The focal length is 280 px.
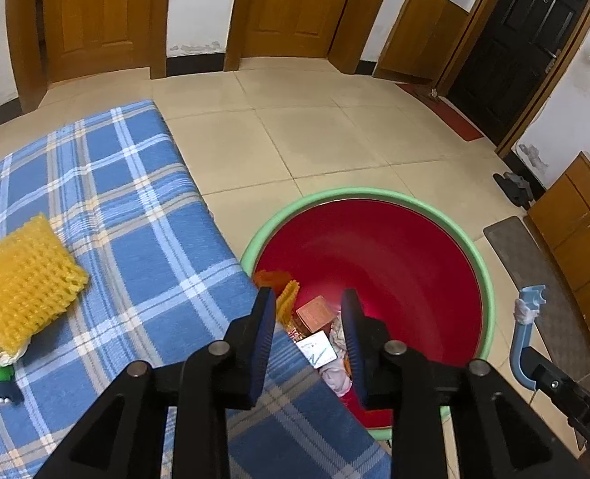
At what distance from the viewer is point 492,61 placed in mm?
1567

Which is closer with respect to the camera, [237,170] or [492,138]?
[237,170]

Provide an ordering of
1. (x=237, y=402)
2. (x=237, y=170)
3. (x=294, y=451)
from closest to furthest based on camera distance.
(x=237, y=402) → (x=294, y=451) → (x=237, y=170)

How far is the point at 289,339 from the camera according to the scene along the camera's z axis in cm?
16.3

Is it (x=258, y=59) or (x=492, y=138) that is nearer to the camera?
(x=258, y=59)

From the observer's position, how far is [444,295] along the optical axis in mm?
289

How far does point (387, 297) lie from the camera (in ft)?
1.313

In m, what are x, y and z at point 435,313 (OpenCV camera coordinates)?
(0.171, 0.093, 0.303)

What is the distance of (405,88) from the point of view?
6.311ft

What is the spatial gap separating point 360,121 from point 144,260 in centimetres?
147.6

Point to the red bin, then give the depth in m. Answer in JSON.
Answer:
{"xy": [406, 251], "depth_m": 0.322}

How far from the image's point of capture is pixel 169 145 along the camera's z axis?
0.233m

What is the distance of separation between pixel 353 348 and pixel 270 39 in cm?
204.3

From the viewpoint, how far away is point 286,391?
0.144m

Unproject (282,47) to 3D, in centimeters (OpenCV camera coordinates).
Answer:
(-10.7, -136.7, 166.0)

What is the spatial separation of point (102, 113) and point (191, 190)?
0.179 metres

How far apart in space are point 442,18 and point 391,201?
2.303 metres

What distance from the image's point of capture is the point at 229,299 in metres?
0.169

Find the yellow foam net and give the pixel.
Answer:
(289,296)
